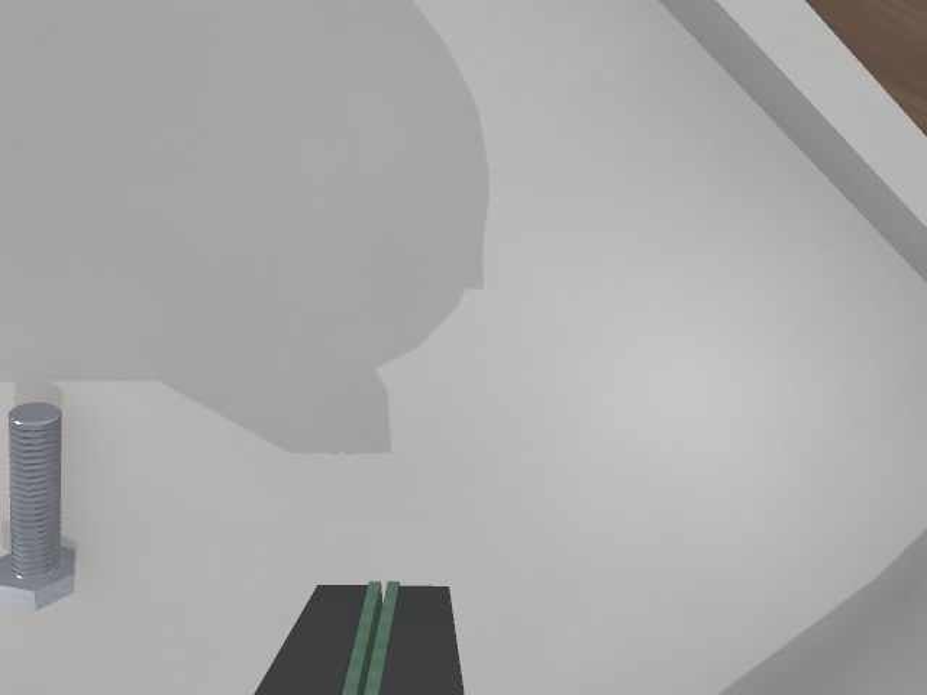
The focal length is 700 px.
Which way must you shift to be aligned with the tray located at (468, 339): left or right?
right

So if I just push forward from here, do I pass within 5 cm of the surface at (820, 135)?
no

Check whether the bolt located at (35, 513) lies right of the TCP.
no

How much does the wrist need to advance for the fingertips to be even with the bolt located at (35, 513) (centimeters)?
2.2 cm

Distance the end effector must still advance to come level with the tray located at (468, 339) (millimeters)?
34 mm

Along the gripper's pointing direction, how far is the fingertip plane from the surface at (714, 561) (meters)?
0.032 m

